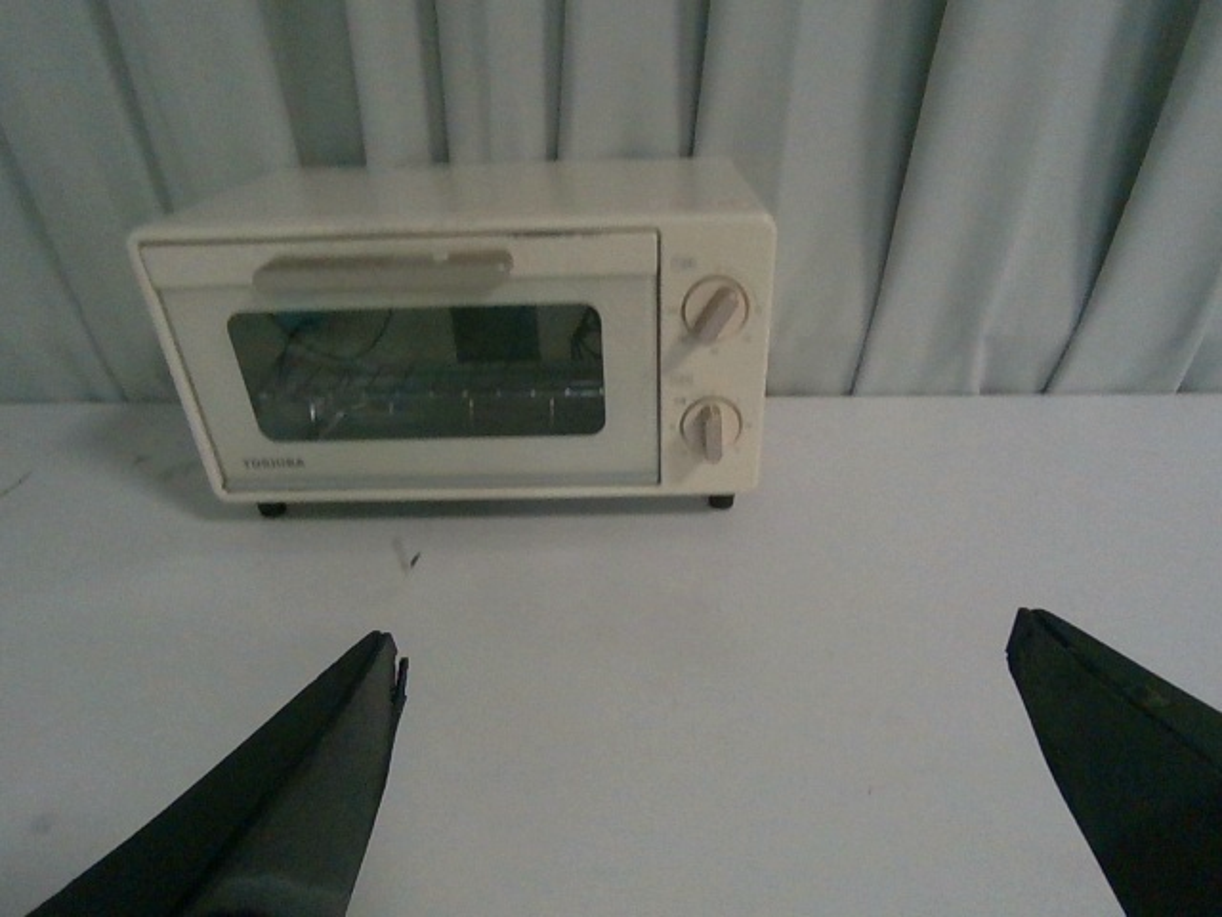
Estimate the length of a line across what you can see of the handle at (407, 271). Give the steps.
True span ≈ 14.4 cm
Edge pixels: (254, 276), (510, 268)
Span in the image = √((510 - 254)² + (276 - 268)²) = 256 px
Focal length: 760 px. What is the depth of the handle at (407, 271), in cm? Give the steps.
Depth = focal length · true span / span in the image = 760 · 14.4 / 256 = 42.8 cm
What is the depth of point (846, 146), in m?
0.550
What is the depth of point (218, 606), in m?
0.467
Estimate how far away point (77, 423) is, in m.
0.695
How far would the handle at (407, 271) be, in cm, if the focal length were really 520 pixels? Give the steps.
Depth = focal length · true span / span in the image = 520 · 14.4 / 256 = 29.2 cm
